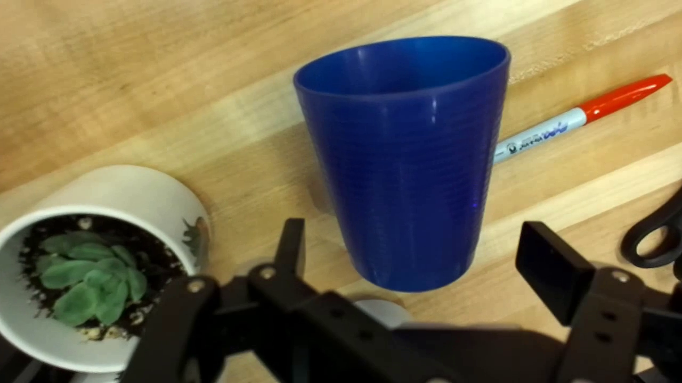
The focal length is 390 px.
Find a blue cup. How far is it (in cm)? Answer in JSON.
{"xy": [410, 176], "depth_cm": 13.6}
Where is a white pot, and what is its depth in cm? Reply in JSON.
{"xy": [144, 186], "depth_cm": 17.6}
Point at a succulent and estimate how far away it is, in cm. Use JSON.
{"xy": [96, 277], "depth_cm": 16.3}
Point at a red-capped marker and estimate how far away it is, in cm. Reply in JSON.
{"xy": [553, 127], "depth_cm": 21.1}
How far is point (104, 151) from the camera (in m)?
0.19
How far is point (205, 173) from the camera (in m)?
0.20
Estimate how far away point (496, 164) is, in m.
0.23
